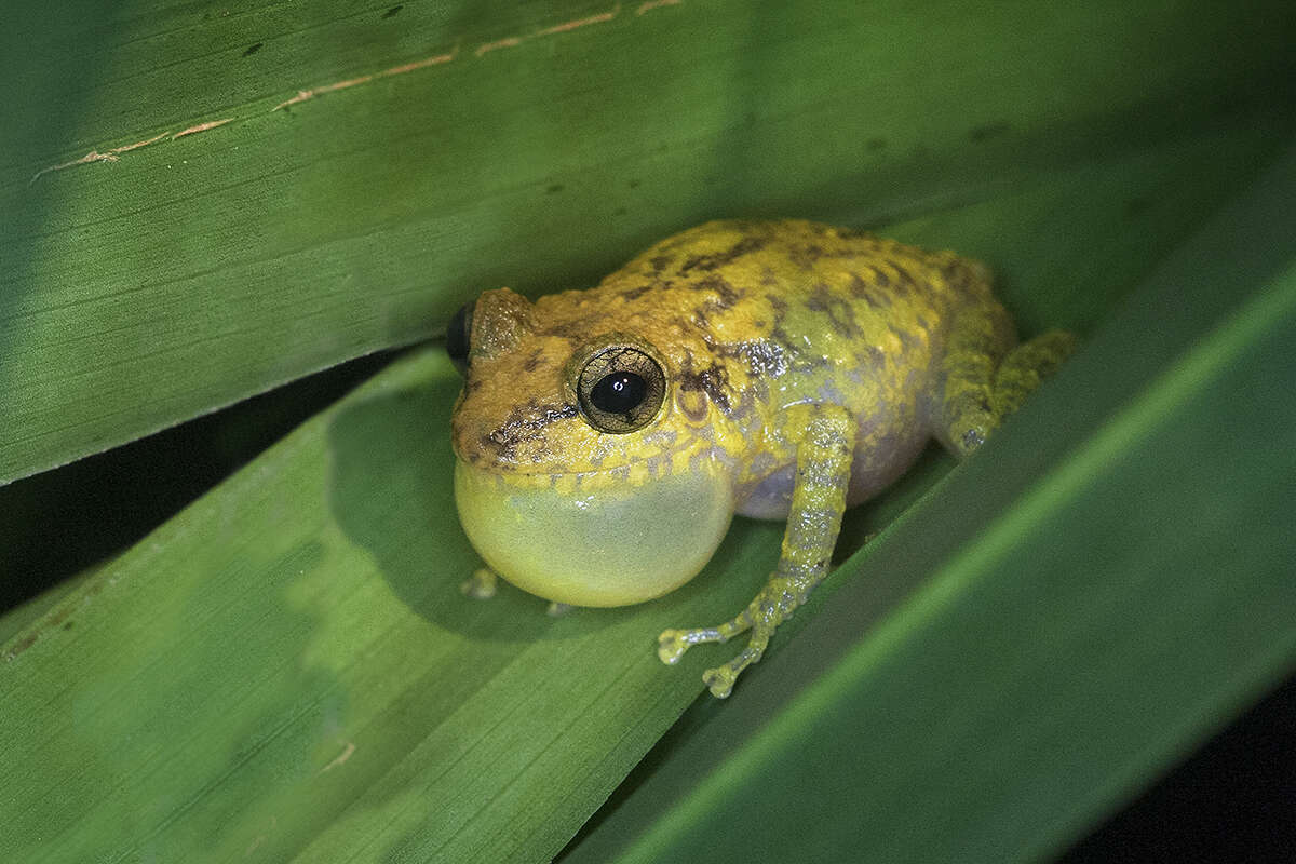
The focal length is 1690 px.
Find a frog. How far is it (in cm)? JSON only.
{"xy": [720, 410], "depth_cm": 6.7}
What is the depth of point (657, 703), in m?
0.062
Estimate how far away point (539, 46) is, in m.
0.061
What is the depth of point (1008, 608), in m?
0.047
